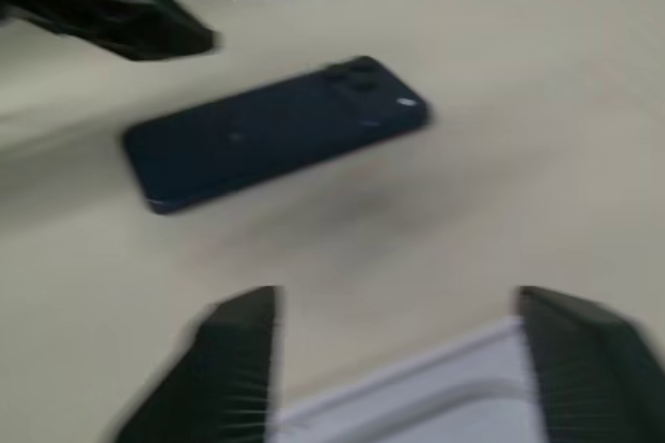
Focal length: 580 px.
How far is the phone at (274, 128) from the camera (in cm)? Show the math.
True span ≈ 14.7 cm
Edges: (135, 174), (406, 86)
Apparent span = √((406 - 135)² + (174 - 86)²) = 285 px
Depth = focal length · true span / apparent span = 580 · 14.7 / 285 = 29.9 cm
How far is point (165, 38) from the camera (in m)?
0.179
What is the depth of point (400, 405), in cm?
18.5
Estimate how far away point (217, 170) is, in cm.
27.8
